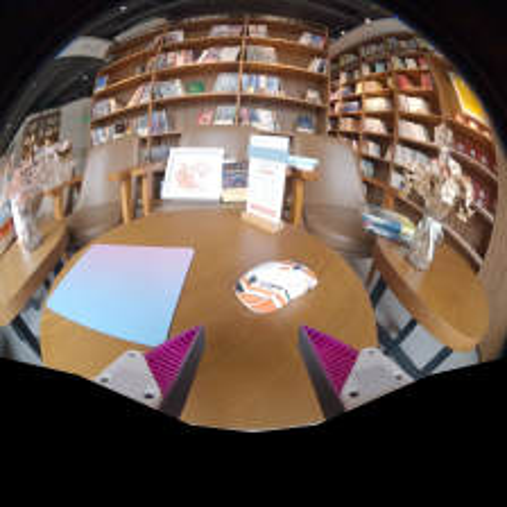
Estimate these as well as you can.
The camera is 8.0 in above the tabletop.
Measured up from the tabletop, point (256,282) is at 1.3 in.
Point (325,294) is 0.0 in above the tabletop.
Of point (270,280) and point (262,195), point (270,280) is lower.
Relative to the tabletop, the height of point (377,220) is 1.4 in.
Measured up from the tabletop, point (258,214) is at 0.8 in.
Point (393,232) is 0.8 in above the tabletop.
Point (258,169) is 5.1 in above the tabletop.
